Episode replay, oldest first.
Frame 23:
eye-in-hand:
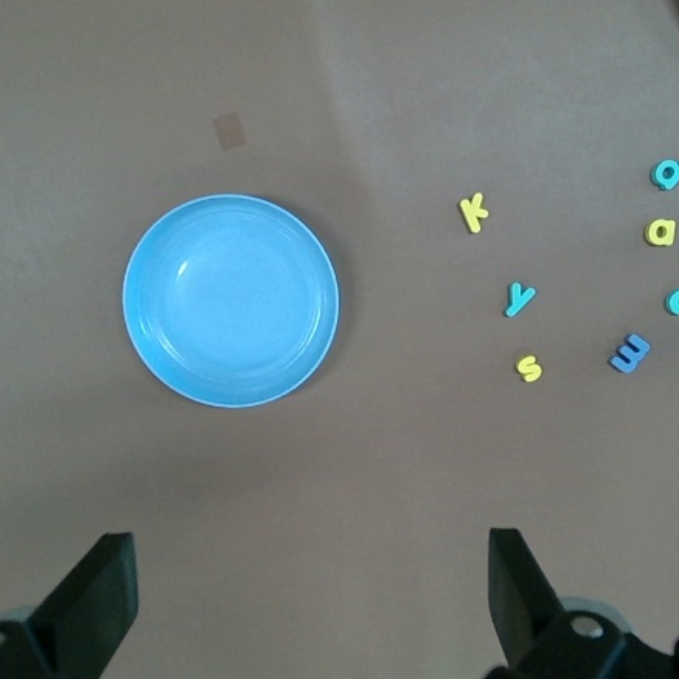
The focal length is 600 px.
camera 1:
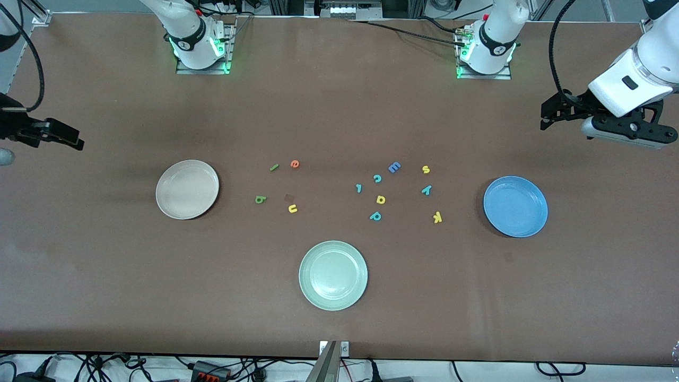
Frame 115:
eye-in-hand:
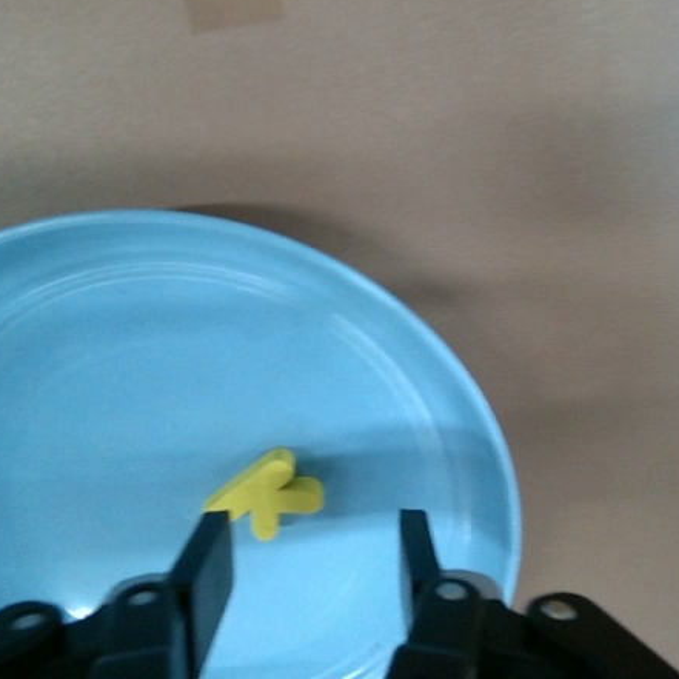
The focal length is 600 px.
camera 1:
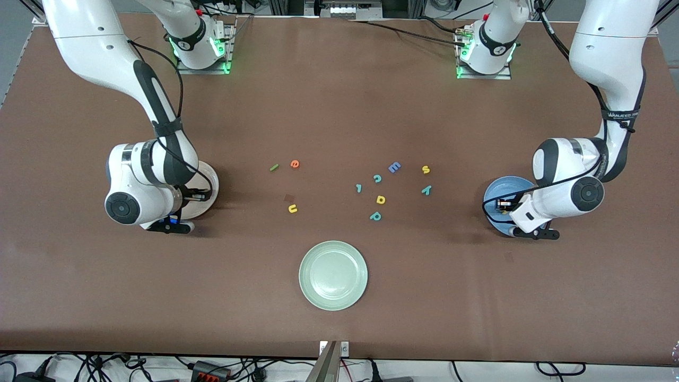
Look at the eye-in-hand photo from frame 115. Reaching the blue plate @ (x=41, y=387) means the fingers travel 78 mm left, 42 mm up and 7 mm forward.
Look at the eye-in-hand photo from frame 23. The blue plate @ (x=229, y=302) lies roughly 422 mm from the fingertips.
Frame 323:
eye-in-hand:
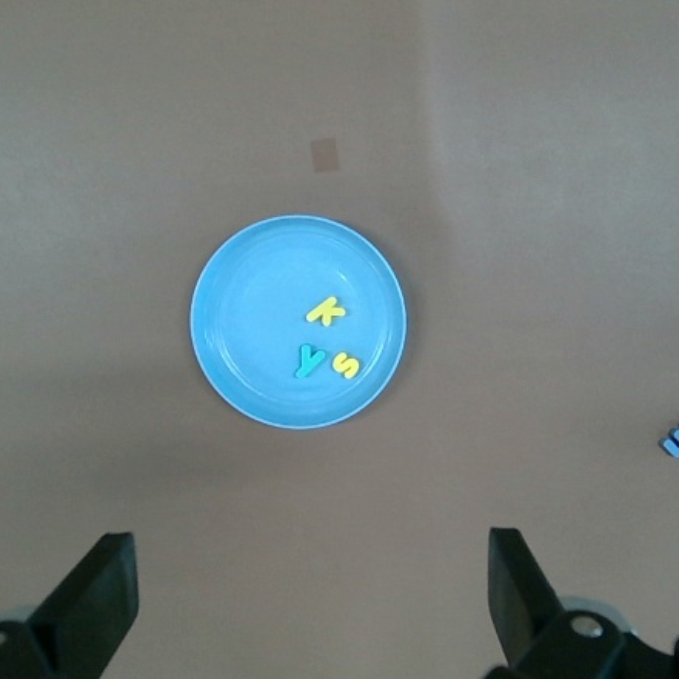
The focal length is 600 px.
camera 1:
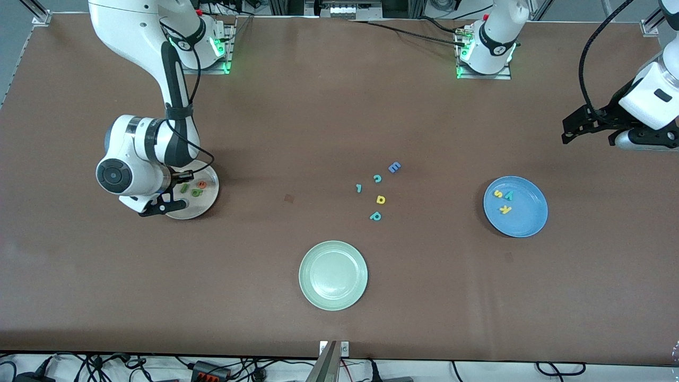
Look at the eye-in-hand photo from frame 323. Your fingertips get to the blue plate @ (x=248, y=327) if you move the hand 89 mm left, 17 mm up and 404 mm forward.
